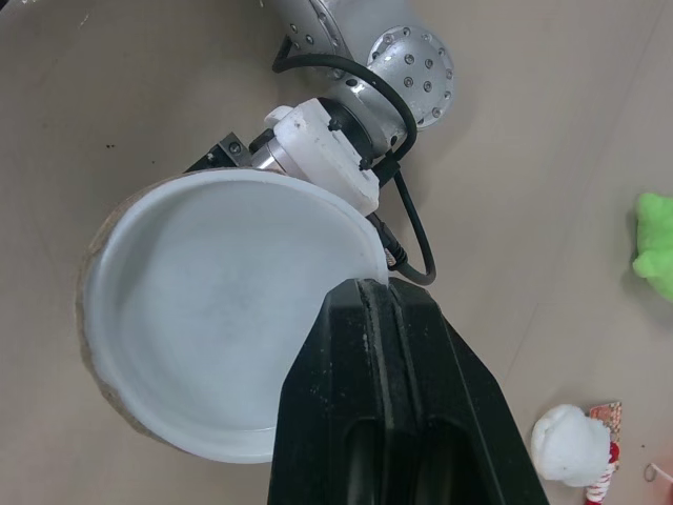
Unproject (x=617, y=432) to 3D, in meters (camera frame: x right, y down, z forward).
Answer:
(0.275, 0.176, 0.401)

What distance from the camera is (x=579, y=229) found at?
0.371 m

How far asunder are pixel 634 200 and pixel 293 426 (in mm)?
462

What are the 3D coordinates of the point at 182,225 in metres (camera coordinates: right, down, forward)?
(-0.035, -0.006, 0.093)

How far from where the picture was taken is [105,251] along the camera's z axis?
8.3 centimetres

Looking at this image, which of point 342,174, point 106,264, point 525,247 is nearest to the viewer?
point 106,264

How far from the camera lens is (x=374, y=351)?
0.065m

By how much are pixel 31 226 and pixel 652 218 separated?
49.0 centimetres

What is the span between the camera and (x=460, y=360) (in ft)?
0.219

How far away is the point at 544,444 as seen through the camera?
0.355m

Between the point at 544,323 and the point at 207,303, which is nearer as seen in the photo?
the point at 207,303

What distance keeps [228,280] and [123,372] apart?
31 mm

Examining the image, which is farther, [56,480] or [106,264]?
[56,480]

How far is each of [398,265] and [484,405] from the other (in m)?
0.180

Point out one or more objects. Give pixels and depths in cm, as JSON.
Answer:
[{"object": "round white translucent plastic lid", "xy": [211, 317], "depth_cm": 10.5}]

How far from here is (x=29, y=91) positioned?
0.663ft

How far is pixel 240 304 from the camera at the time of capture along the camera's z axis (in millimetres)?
107

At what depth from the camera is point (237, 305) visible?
0.107 m
